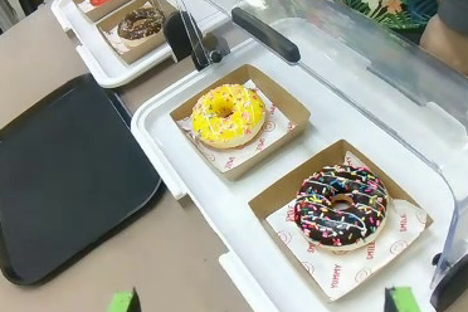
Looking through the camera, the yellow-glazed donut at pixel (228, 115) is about 23 in away.
